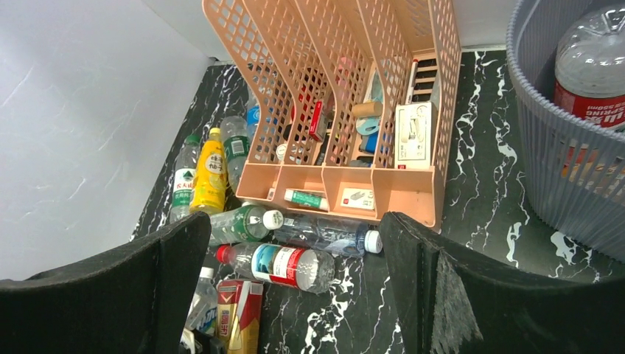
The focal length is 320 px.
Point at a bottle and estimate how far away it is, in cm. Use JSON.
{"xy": [298, 268], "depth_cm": 48.0}
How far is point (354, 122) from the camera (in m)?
0.57
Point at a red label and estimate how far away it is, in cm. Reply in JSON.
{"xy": [602, 110], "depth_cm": 26.1}
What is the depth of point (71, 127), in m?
0.72
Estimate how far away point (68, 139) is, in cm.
71.7
